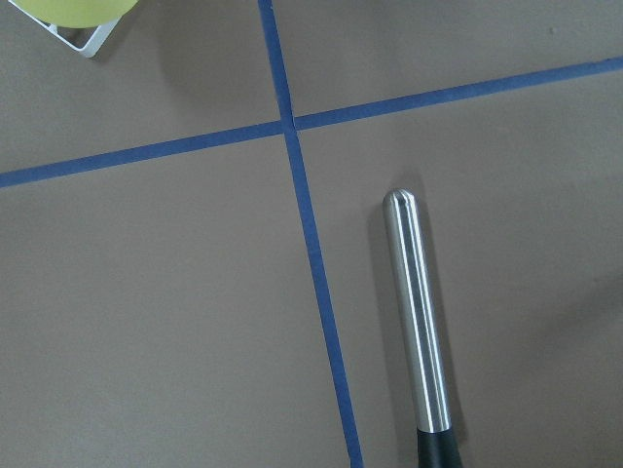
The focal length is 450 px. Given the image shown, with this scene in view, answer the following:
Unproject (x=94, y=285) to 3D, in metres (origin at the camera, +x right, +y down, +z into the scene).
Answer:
(-0.156, 0.035, 0.326)

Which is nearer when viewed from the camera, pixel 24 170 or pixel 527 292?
pixel 24 170

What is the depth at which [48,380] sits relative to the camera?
32.7cm

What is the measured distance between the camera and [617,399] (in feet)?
1.15

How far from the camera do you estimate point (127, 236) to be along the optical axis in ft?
1.07

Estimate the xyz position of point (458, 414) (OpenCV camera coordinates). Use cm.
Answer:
(11.2, 13.6, 34.5)

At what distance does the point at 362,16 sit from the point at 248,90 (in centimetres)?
9.8

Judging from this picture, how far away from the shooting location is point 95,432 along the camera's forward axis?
1.086 feet

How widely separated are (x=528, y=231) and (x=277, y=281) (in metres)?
0.19

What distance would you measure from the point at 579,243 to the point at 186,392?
1.036 ft

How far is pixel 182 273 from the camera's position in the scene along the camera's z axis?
0.33 m

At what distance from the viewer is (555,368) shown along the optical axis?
34.7 cm

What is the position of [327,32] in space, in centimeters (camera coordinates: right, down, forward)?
(1.1, -14.7, 32.6)

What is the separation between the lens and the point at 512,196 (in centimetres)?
33.9

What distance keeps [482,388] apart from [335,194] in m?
0.18

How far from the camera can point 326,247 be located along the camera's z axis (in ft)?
1.09

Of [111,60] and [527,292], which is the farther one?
[527,292]

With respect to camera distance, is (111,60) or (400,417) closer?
(111,60)

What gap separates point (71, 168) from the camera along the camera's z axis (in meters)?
0.32

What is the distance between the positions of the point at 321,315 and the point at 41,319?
0.20 m

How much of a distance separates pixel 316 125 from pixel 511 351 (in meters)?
0.23
